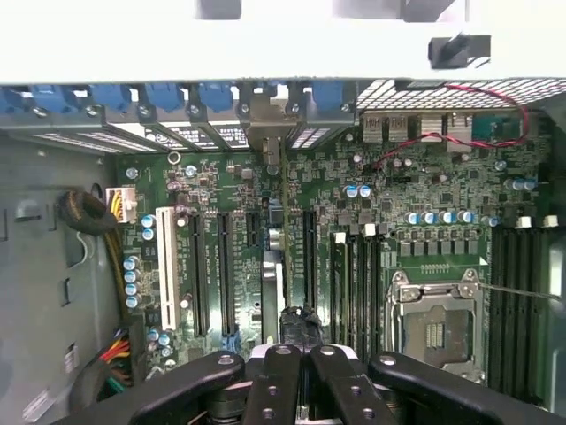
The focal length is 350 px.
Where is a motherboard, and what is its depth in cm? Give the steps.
Position in the image: (236, 238)
Opposite edges: (124, 252), (491, 251)
Apparent span = sqrt((491 - 124)**2 + (252 - 251)**2) = 367 px
Real span ~ 27.4 cm
Distance from the camera = focal length * real span / apparent span = 350 * 27.4 / 367 = 26.1 cm
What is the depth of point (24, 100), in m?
0.133
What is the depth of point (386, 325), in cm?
26.2
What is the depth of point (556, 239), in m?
0.259
